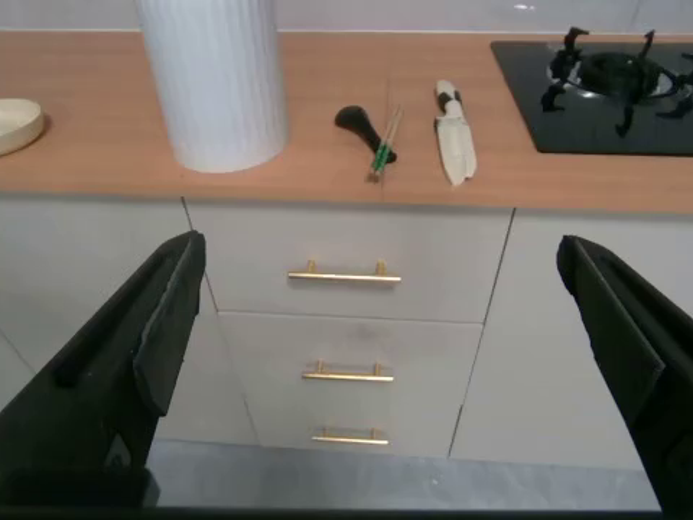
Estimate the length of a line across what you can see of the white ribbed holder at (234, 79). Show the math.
True size ≈ 13.2 cm
Endpoints: (158, 89), (281, 74)
Size in the image = √((281 - 158)² + (89 - 74)²) = 124 px
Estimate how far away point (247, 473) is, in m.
1.042
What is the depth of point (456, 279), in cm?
61.7
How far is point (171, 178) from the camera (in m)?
0.527
